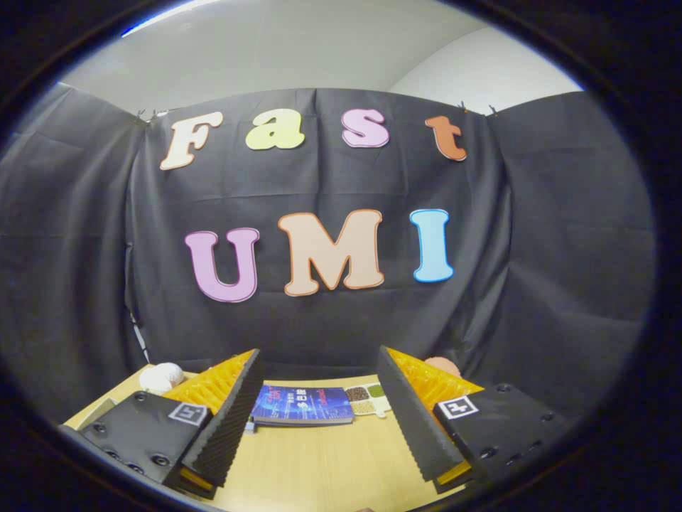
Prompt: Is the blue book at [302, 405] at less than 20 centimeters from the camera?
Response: no

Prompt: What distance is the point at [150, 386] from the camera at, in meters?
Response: 0.395 meters

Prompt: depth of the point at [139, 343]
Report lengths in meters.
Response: 0.694 meters

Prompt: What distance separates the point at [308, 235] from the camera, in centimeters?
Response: 80.1 centimeters

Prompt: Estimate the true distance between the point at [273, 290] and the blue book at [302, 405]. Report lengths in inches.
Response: 18.2 inches

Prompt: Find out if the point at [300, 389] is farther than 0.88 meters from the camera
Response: no

